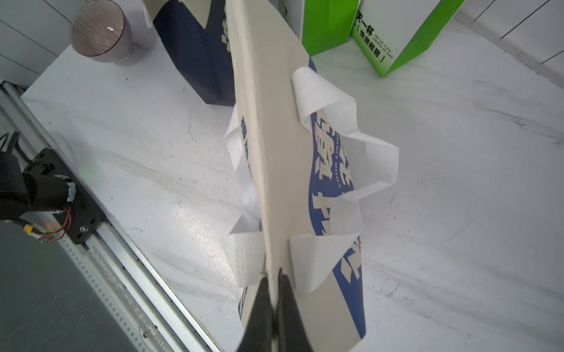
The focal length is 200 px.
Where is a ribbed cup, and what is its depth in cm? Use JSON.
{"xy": [101, 34], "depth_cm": 41.3}
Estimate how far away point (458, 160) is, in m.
0.339
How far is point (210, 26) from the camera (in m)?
0.215
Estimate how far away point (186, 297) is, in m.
0.346
